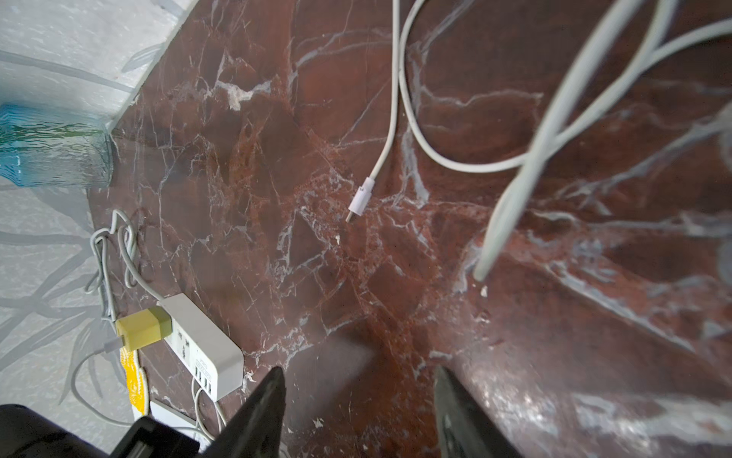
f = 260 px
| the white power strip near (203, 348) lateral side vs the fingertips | Left. |
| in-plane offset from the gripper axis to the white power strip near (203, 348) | Left 18 centimetres / down 15 centimetres. |
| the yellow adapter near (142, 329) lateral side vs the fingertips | Left. |
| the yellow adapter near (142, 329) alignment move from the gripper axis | Left 26 centimetres / down 14 centimetres. |
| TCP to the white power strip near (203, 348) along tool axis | 14 centimetres. |
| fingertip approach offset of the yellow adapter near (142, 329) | 16 centimetres. |
